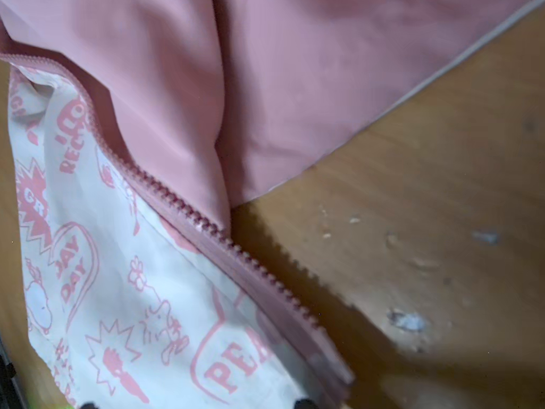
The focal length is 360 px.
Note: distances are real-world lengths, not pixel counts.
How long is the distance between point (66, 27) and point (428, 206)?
11.0cm

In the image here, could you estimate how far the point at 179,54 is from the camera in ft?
0.34

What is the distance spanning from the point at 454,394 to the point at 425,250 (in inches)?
1.25

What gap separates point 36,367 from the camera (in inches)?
10.72

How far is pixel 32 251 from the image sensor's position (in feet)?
0.69

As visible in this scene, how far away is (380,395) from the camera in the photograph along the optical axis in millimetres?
102

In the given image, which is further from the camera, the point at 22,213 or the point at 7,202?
the point at 7,202

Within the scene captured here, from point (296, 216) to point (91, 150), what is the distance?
113mm

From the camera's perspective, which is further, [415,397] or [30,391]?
[30,391]

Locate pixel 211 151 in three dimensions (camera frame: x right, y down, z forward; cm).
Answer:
(-2.0, -1.5, 11.0)

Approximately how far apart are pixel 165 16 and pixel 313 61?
0.143ft

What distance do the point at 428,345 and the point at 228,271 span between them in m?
0.06

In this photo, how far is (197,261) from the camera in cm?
12.3

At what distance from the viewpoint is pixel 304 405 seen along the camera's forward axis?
9.0 cm

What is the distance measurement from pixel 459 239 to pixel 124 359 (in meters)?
0.14

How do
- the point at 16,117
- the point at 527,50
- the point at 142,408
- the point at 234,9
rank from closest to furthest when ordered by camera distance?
the point at 527,50
the point at 234,9
the point at 142,408
the point at 16,117

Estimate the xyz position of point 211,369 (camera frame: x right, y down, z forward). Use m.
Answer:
(-0.022, 0.056, 0.124)

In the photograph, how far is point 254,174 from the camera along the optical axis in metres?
0.12

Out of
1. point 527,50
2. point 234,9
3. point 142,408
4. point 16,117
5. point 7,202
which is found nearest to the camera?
point 527,50

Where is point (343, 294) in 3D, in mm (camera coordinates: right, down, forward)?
(18, 24, 106)

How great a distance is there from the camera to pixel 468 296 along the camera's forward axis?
3.54 inches

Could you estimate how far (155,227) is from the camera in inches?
5.32

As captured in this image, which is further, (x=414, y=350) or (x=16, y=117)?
(x=16, y=117)
